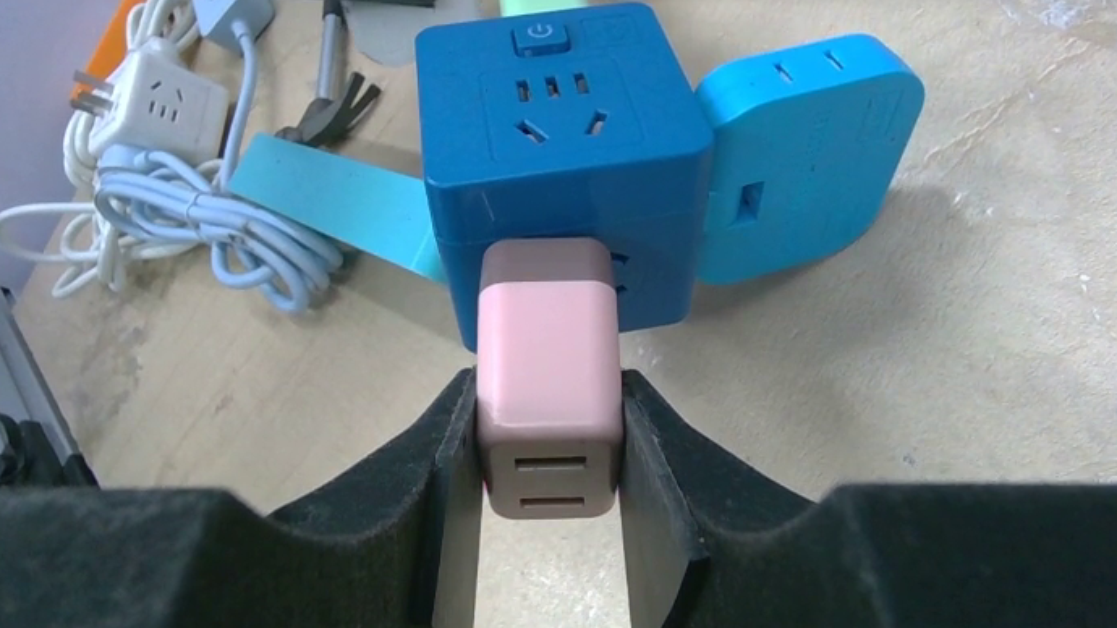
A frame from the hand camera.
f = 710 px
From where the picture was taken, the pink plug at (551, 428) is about 4.6 in away.
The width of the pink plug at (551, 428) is 1.0 in.
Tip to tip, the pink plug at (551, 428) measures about 2.1 in.
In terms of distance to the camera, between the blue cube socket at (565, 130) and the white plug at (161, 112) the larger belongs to the white plug.
